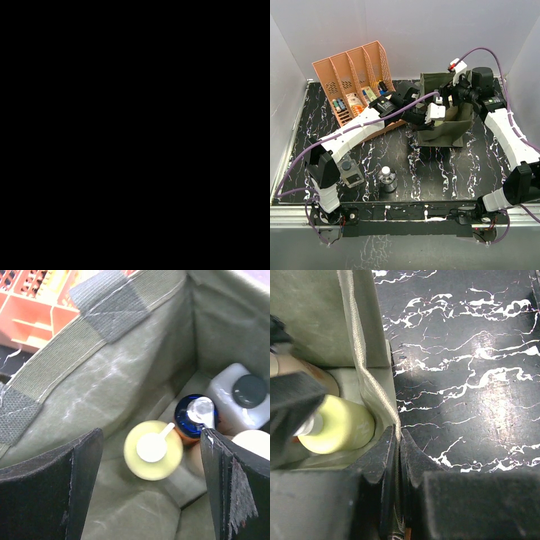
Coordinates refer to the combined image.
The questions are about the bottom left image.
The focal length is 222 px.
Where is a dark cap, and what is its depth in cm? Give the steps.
Position in the image: (243, 399)
Opposite edges: (237, 403), (261, 379)
Apparent span = √((261 − 237)² + (403 − 379)²) = 34 px
Physical span ≈ 3.7 cm
Depth = focal length × physical span / apparent span = 222 × 3.7 / 34 = 24.2 cm
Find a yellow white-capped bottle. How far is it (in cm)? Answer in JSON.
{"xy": [153, 450], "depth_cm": 22.8}
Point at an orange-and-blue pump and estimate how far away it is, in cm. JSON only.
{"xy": [197, 415], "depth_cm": 23.1}
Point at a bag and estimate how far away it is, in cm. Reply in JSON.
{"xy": [125, 382], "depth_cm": 20.6}
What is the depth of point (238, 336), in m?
0.21
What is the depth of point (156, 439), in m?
0.23
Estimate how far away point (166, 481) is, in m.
0.38
